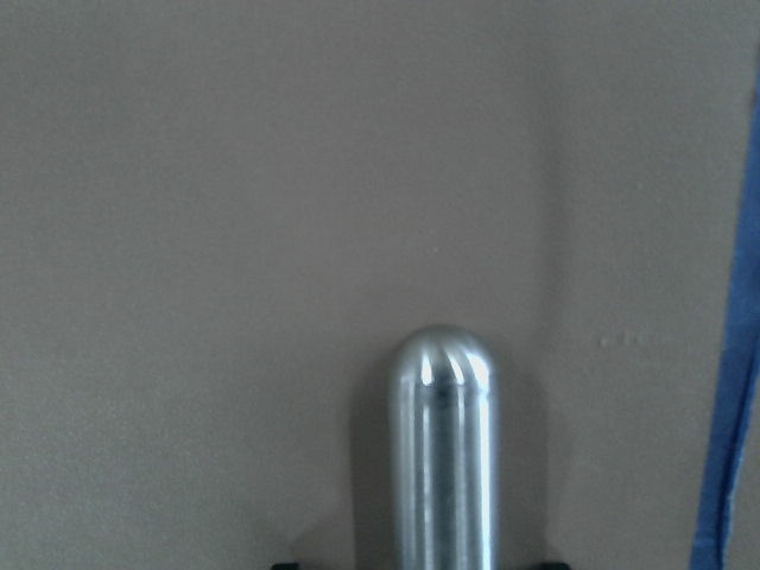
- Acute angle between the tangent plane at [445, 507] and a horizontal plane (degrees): 1
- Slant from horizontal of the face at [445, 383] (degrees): 26
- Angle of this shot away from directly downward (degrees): 13
